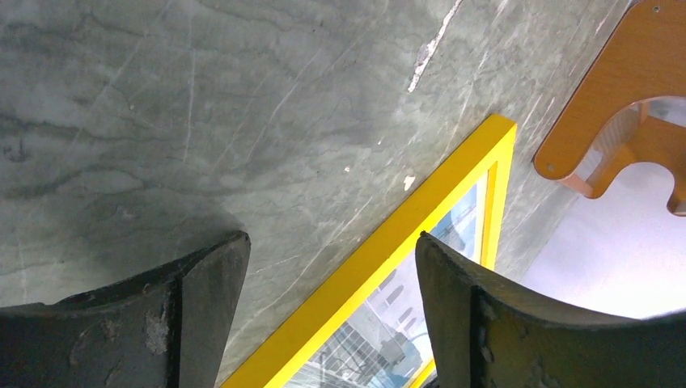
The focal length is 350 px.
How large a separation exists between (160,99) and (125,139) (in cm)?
1.5

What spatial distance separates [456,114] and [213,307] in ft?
0.586

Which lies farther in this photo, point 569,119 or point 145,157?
point 569,119

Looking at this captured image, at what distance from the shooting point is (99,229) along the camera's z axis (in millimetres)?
108

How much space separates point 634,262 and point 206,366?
38.80 inches

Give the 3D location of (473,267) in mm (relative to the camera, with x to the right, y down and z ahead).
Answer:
(38, 21, 101)

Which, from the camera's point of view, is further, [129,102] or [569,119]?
[569,119]

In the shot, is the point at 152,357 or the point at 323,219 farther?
the point at 323,219

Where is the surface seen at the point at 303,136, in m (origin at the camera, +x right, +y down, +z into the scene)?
(-0.016, -0.025, 0.145)

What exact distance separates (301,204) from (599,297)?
3.094ft

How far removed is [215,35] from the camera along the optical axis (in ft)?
0.332

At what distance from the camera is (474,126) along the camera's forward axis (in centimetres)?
24.7

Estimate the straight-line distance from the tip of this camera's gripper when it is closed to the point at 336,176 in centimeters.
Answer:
3.6

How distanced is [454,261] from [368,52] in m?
0.091

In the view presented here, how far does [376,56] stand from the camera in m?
0.148

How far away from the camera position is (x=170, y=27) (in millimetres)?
93

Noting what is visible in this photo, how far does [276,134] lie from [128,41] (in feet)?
0.188

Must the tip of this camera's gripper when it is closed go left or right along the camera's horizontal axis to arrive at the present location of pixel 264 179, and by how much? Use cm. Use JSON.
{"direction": "left", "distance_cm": 2.5}

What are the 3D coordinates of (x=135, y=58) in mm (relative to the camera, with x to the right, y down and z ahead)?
(-54, -36, 91)

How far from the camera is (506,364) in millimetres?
66

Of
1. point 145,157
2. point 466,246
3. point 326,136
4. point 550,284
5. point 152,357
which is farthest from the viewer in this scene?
point 550,284

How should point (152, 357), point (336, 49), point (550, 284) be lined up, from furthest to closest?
point (550, 284) > point (336, 49) > point (152, 357)

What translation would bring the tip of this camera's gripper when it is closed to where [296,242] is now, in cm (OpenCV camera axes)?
(-1.7, 0.6, 2.9)

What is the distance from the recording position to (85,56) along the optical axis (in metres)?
0.084

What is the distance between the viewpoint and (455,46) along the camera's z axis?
7.18 inches

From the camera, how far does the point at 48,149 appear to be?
89mm

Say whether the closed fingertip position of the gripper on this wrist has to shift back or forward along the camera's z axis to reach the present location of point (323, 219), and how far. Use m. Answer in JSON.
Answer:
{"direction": "forward", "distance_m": 0.034}
